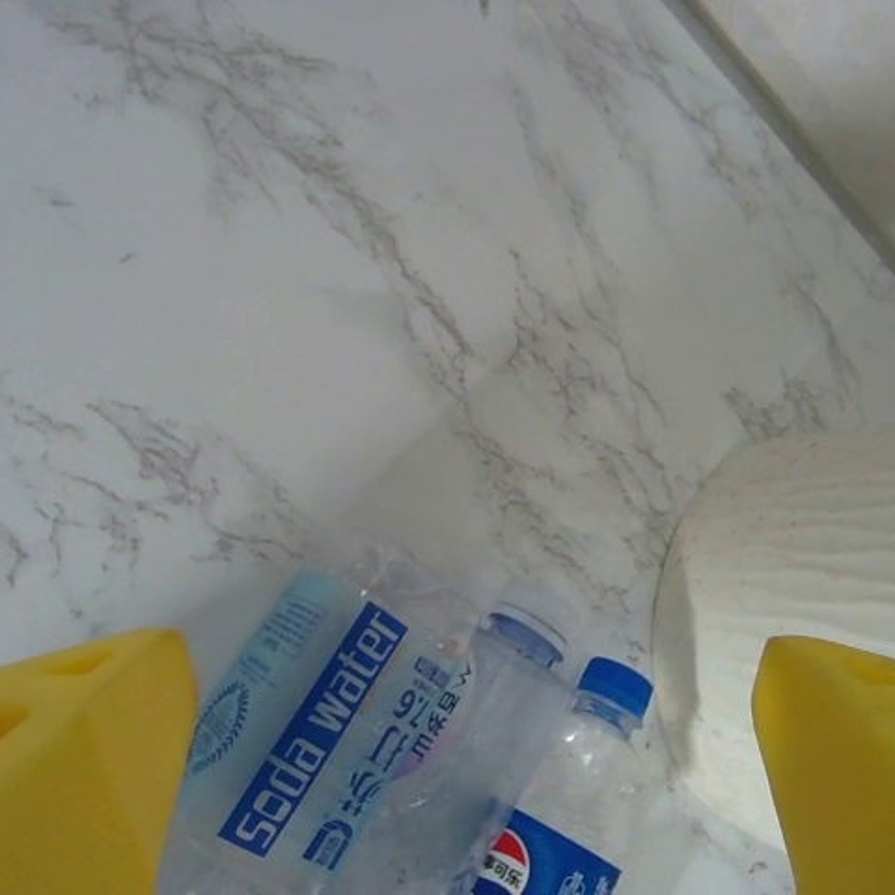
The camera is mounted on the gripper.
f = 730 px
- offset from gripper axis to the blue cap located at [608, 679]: right by 5.5 cm, down by 16.3 cm
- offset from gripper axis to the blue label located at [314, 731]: left by 4.7 cm, down by 10.5 cm
